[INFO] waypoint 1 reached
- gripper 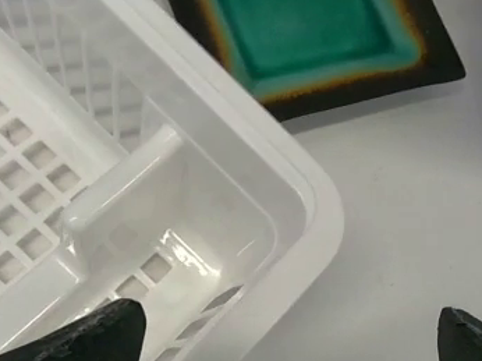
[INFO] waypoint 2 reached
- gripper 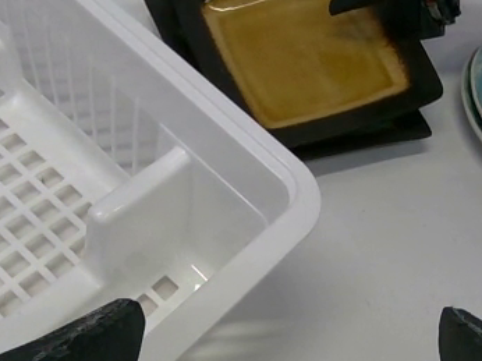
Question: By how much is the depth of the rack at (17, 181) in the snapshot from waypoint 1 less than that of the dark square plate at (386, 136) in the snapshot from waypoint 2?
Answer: 163mm.

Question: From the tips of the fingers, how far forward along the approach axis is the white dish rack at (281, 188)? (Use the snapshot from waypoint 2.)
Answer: 127mm.

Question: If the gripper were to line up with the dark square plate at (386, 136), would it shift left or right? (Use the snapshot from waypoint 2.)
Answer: Right.

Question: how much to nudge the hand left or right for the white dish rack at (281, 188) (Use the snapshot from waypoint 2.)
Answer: Left: 9mm.

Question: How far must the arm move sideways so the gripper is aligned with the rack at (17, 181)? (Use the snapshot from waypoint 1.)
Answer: Left: 170mm.

